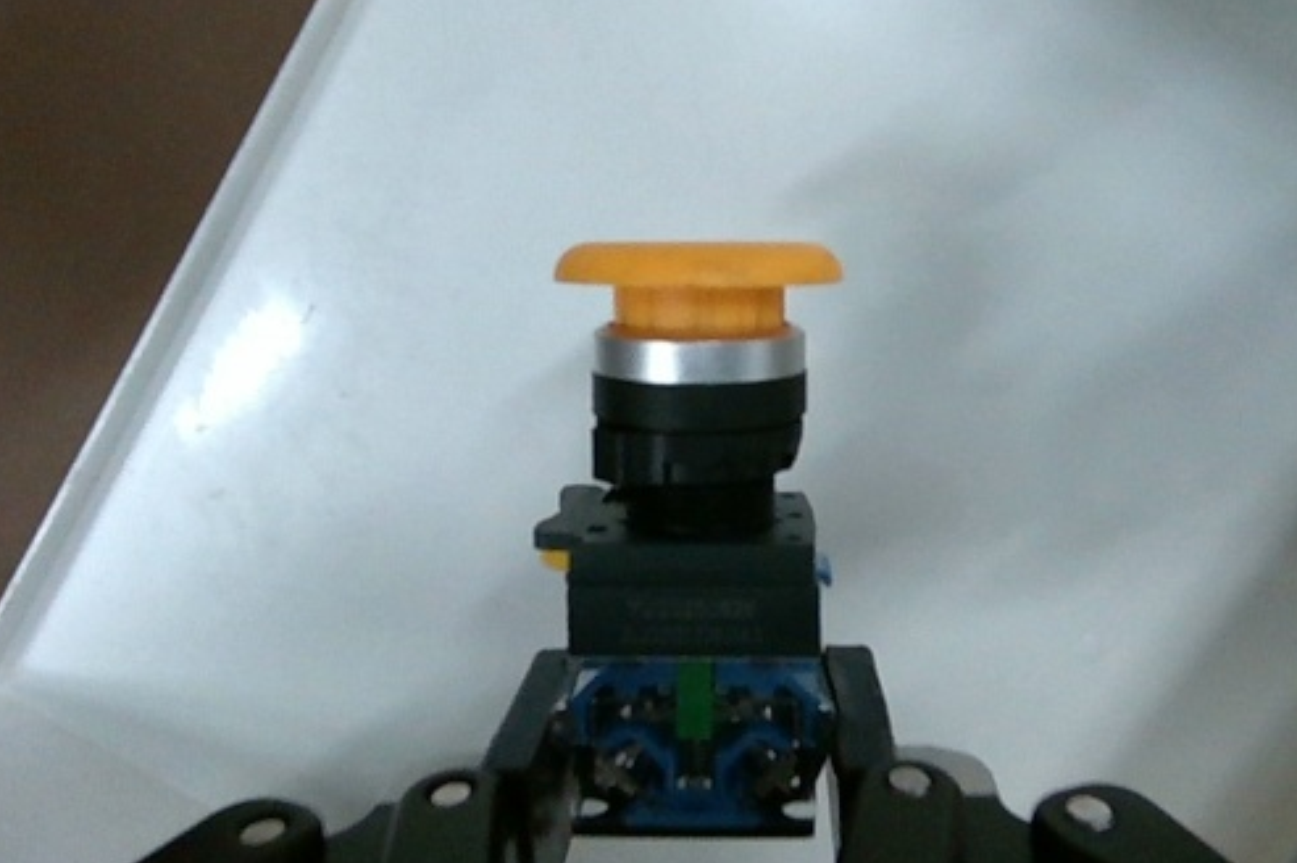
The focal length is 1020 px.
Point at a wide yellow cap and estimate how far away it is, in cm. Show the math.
Pixel: (677, 288)
Edges: (698, 243), (698, 338)
Size in pixels = 338 - 243 = 95 px
True size: about 1.3 cm
Distance = focal length * true size / size in pixels = 1020 * 1.3 / 95 = 14.0 cm
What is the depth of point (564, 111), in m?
0.19
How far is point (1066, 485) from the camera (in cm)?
19.9
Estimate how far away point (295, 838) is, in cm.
10.7
